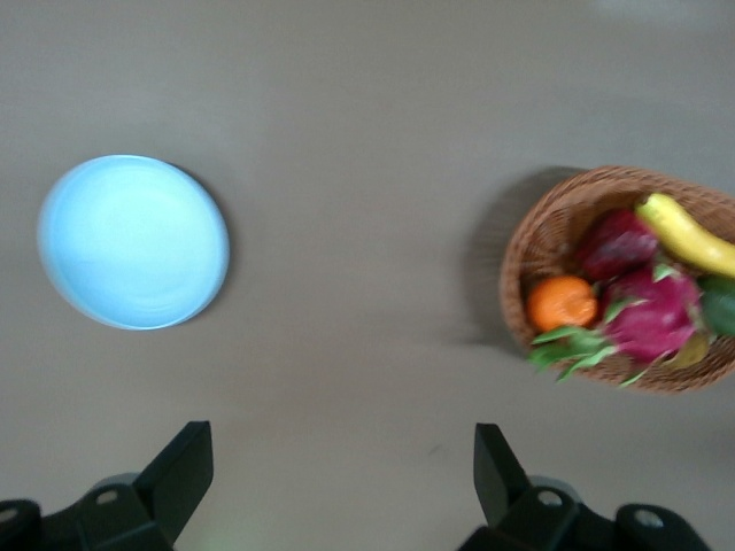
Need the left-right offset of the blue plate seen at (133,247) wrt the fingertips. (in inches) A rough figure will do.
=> 10 in to the left to line up with the blue plate seen at (133,247).
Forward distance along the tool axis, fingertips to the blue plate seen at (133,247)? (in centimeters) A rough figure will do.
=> 35 cm in the pointing direction.
